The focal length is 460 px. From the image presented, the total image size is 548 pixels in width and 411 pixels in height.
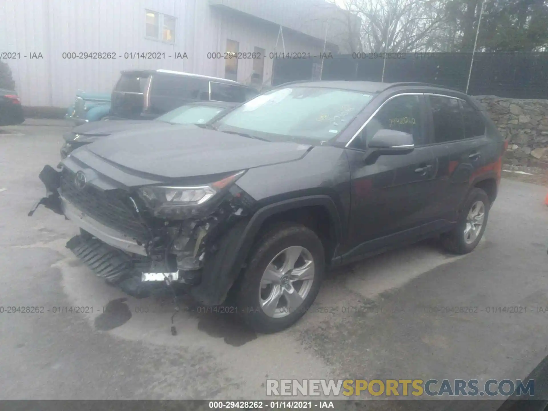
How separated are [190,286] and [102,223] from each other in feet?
2.65

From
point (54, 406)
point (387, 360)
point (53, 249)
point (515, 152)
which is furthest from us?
point (515, 152)

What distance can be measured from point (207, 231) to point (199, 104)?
5.34 meters

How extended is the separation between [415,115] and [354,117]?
33.2 inches

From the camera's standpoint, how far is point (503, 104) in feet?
37.1

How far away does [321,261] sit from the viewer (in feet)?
11.4

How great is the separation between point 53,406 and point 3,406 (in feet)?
0.89

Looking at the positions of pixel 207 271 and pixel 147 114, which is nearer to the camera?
pixel 207 271

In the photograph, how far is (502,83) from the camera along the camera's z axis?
1159 cm

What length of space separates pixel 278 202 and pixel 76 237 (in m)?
1.73

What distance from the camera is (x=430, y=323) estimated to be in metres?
3.74

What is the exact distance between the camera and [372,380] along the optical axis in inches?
117

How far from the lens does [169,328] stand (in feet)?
11.0

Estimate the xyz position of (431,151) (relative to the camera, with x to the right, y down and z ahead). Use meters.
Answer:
(1.44, -0.50, 4.23)

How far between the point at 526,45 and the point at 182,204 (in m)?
13.5

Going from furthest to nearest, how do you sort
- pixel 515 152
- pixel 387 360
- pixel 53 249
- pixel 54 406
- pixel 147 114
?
1. pixel 515 152
2. pixel 147 114
3. pixel 53 249
4. pixel 387 360
5. pixel 54 406

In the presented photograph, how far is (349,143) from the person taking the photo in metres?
3.52

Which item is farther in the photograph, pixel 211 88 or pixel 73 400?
pixel 211 88

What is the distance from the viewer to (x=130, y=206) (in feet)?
9.36

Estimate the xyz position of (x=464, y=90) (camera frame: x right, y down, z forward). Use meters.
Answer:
(4.96, -2.99, 12.00)

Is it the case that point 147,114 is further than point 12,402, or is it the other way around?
point 147,114

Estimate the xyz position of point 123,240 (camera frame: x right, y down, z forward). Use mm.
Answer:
(-978, 228, 3002)

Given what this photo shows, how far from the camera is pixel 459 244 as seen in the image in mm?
5121
